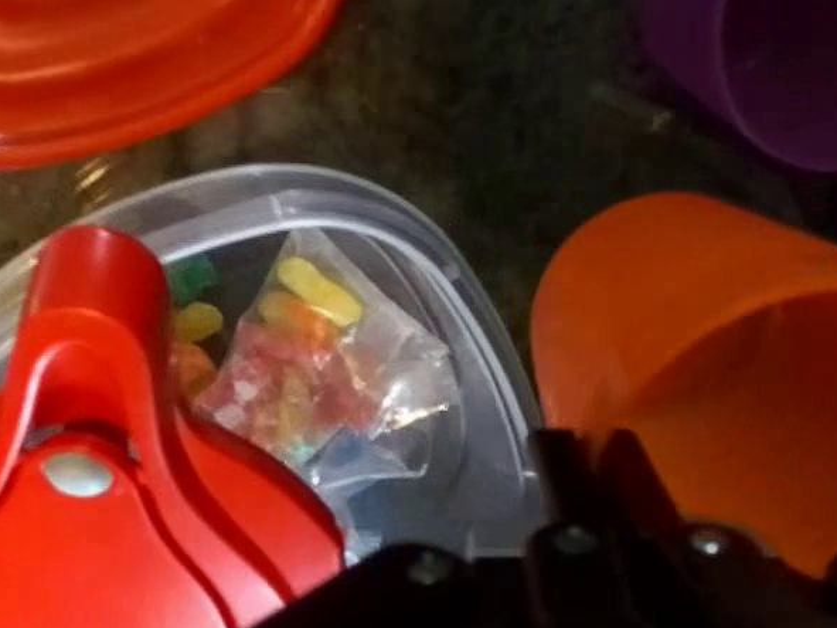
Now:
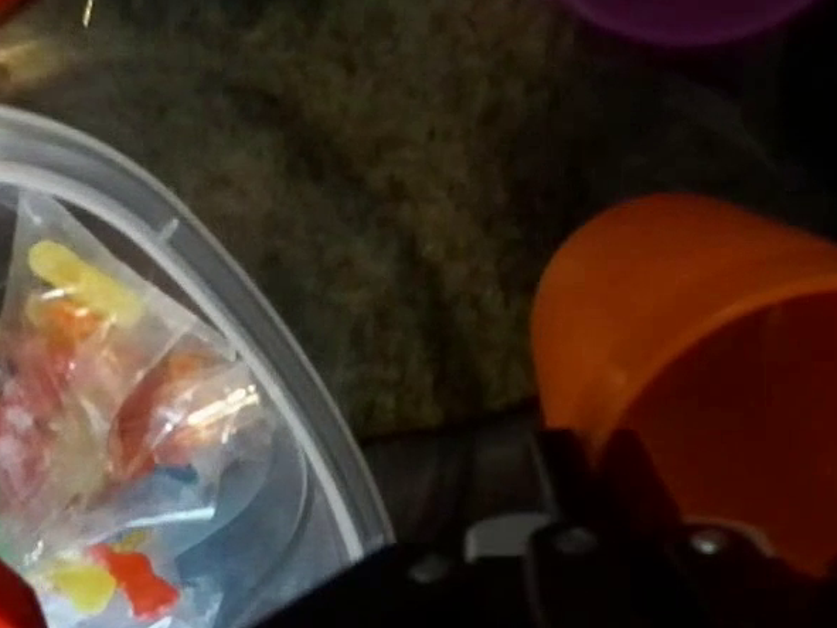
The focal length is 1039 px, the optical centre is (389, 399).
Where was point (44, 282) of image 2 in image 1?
[287, 290]
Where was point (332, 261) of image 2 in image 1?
[484, 284]
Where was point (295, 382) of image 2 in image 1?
[513, 382]
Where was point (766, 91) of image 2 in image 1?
[825, 182]
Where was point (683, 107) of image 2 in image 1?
[763, 188]
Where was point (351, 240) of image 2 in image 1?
[502, 269]
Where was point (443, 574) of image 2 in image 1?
on the gripper
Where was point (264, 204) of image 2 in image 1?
hidden
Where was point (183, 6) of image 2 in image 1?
[405, 83]
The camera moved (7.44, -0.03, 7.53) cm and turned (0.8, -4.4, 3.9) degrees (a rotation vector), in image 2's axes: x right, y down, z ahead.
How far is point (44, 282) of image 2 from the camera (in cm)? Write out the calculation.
Same point in image 1: (287, 290)
Lens distortion: small
Without the rotation = (287, 290) rotated by (-0.8, 4.4, -3.9) degrees = (361, 310)
Disparity in x = 361 - 44 = 317 px
Pixels from centre = 361 - 389 = -28 px
Depth = (focal length * move right - pixels from centre * move ahead) / disparity = (1039 * 7.44 - (-28) * 7.53) / 317 = (7730.16 - (-210.84)) / 317 = 7941 / 317 = 25.1 cm
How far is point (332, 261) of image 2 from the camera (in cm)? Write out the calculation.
Same point in image 1: (484, 284)
Lens distortion: small
Without the rotation = (484, 284) rotated by (-0.8, 4.4, -3.9) degrees = (557, 289)
Disparity in x = 557 - 332 = 225 px
Pixels from centre = 557 - 389 = 168 px
Depth = (focal length * move right - pixels from centre * move ahead) / disparity = (1039 * 7.44 - 168 * 7.53) / 225 = (7730.16 - 1265.04) / 225 = 6465.12 / 225 = 28.7 cm
